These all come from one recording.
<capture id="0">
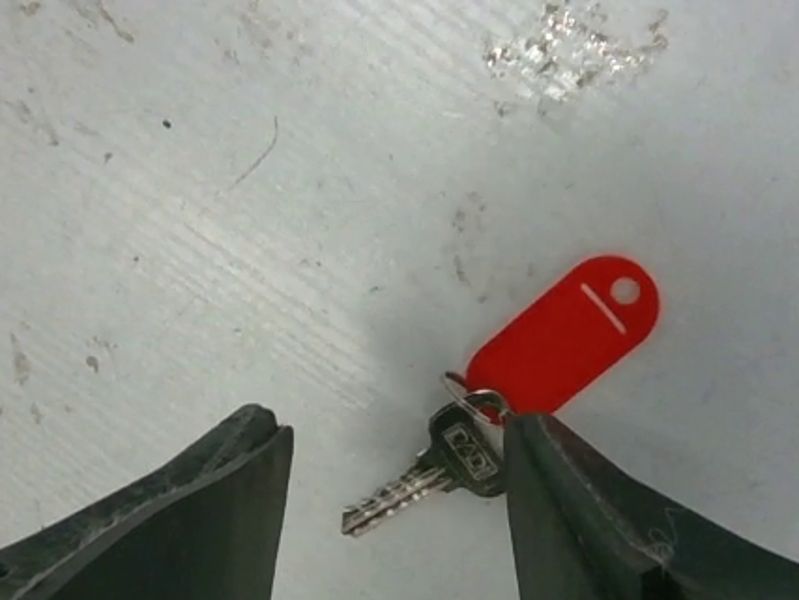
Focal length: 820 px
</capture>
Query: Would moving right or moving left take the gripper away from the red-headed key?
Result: Left.
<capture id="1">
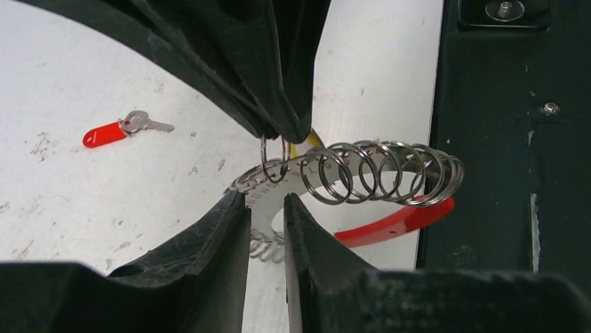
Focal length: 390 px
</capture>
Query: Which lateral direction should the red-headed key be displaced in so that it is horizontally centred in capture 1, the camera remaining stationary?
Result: Right.
